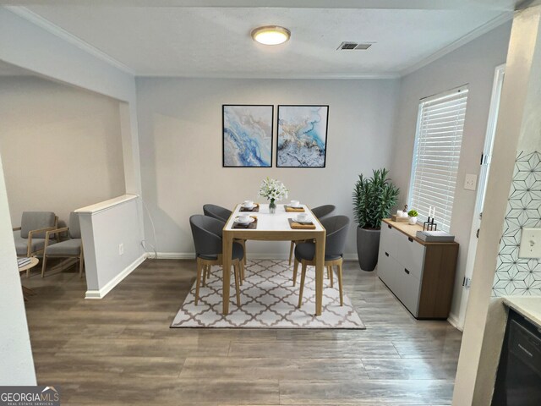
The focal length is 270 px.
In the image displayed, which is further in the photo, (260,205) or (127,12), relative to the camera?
(260,205)

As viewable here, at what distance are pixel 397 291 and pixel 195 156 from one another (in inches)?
123

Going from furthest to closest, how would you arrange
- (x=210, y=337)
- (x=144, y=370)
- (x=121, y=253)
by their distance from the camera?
(x=121, y=253) > (x=210, y=337) > (x=144, y=370)

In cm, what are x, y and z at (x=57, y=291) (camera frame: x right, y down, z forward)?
(-246, 102, 311)

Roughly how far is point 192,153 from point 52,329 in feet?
8.21

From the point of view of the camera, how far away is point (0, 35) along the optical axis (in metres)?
1.84

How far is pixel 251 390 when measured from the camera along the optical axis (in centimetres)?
184

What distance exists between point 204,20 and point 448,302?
3.33 m

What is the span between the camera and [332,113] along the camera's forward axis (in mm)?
3789

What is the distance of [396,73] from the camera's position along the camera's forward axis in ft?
11.7

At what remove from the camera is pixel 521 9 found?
1114 millimetres

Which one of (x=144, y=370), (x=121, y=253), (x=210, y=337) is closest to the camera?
(x=144, y=370)

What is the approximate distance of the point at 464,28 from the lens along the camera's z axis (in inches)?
88.4

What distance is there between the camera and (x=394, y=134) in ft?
12.6

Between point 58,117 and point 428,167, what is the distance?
492 centimetres

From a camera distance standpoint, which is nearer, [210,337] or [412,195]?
[210,337]

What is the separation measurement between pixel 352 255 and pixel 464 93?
253 cm

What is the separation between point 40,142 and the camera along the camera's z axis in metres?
3.83

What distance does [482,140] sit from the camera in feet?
7.48

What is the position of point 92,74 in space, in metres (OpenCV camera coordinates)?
(-1.88, -1.35, 2.83)

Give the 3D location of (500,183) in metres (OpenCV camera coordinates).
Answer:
(1.03, -0.09, 1.20)

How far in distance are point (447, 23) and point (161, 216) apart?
396 cm

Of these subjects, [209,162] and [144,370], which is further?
[209,162]
